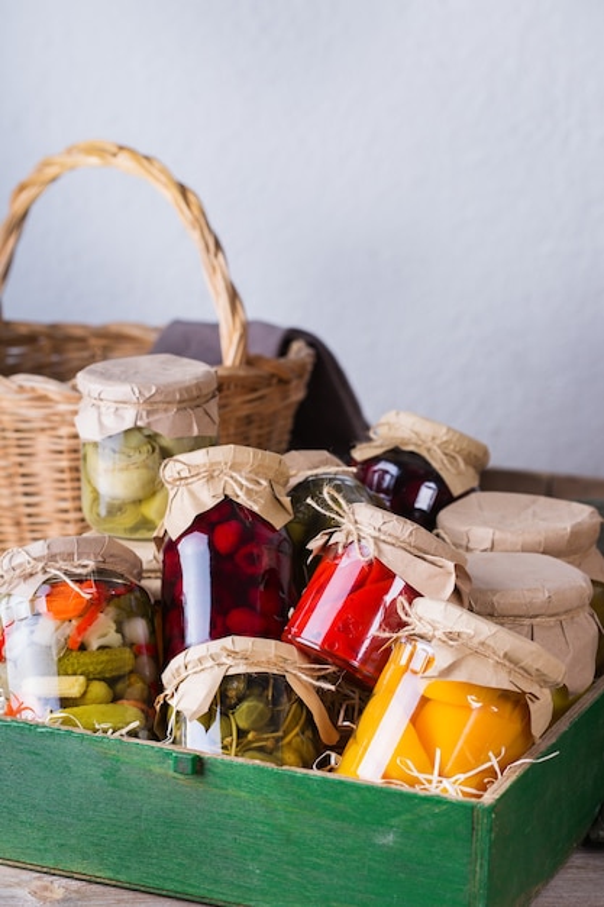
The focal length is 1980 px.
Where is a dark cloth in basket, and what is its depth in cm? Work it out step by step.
Position in the image: (323, 387)
Opposite edges: (175, 320), (367, 428)
Size in pixels = √((367 − 175)² + (428 − 320)²) = 220 px
True size ≈ 14.5 cm
Distance from the camera = focal length × true size ÷ size in pixels = 1980 × 14.5 ÷ 220 = 130.5 cm
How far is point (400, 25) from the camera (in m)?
1.61
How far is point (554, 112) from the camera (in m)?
1.58
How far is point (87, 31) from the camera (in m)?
1.73
